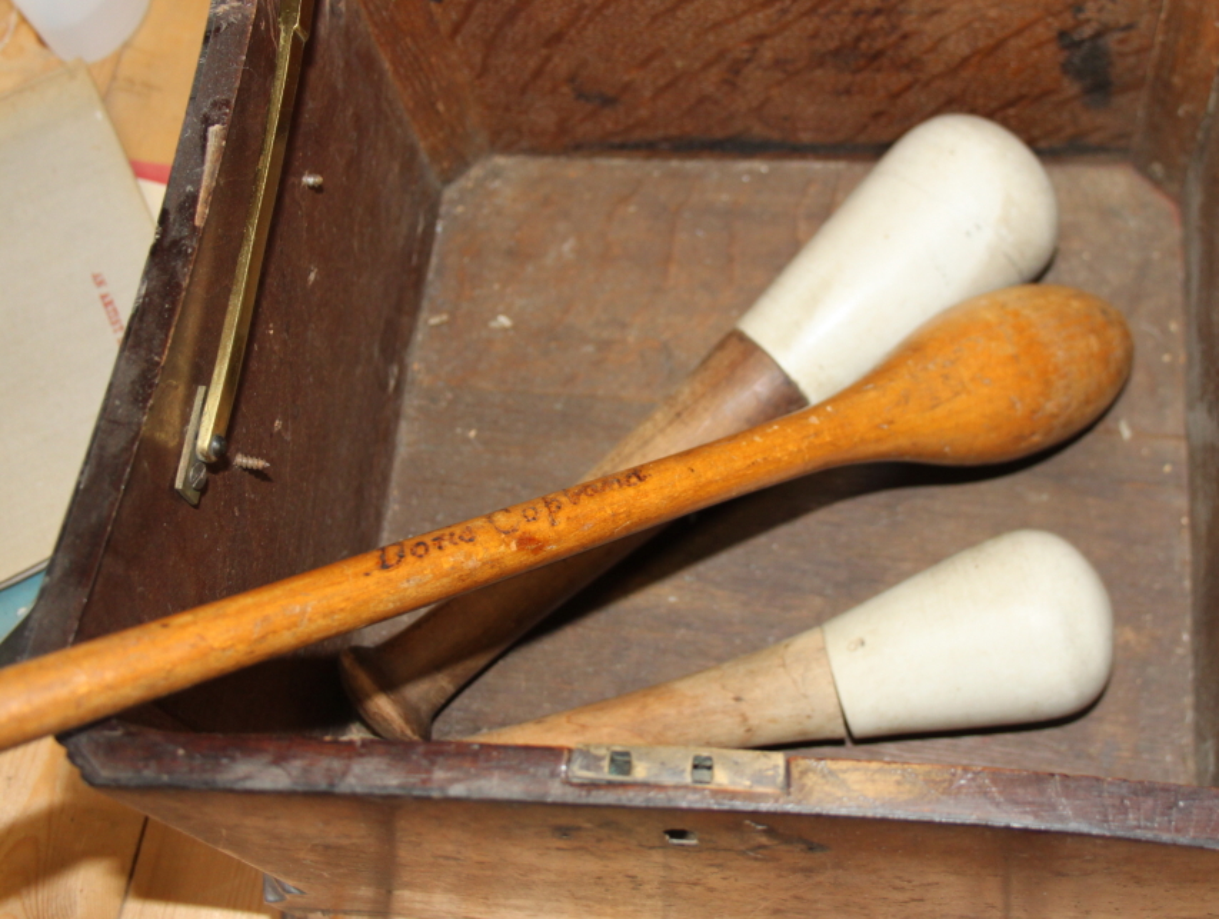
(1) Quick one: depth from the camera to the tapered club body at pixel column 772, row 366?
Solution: Estimated at 44.9 cm.
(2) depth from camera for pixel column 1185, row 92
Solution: About 46.6 cm from the camera.
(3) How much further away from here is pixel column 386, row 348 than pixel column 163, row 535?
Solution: Looks like 9.8 cm.
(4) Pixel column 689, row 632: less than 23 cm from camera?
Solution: No
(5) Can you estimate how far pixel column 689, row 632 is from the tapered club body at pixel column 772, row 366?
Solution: Estimated: 7.2 cm.
